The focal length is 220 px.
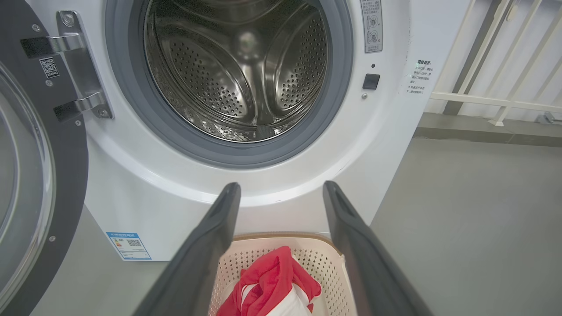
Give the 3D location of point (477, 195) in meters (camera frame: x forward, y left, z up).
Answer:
(1.010, -0.962, -0.132)

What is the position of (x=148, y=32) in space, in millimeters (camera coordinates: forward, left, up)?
(299, 194, 198)

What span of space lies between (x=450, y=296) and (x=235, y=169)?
69.6cm

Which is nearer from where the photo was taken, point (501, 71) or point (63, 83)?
point (63, 83)

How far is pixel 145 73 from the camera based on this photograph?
32.0 centimetres

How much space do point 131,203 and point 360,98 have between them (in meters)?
0.462

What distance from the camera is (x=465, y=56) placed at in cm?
119.8

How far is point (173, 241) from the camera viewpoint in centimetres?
48.3

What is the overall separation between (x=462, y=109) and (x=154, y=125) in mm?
1755

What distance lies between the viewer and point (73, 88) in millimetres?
256

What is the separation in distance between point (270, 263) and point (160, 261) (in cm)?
30.0

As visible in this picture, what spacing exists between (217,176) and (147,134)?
0.475 feet

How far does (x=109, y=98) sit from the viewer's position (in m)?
0.311

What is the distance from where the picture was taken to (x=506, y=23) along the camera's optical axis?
110.7cm

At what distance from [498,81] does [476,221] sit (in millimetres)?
1009

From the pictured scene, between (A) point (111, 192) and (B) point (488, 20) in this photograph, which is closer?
(A) point (111, 192)

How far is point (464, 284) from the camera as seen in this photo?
61.9 cm

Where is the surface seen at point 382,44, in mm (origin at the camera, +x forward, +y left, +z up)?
(294, -141, 173)

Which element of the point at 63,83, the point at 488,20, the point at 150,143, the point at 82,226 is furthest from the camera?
the point at 488,20

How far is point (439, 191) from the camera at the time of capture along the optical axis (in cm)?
98.2

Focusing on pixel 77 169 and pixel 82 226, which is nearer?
pixel 77 169

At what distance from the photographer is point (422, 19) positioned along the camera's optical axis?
0.882 feet

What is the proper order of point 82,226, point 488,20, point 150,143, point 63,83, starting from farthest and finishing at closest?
point 488,20 > point 82,226 > point 150,143 > point 63,83
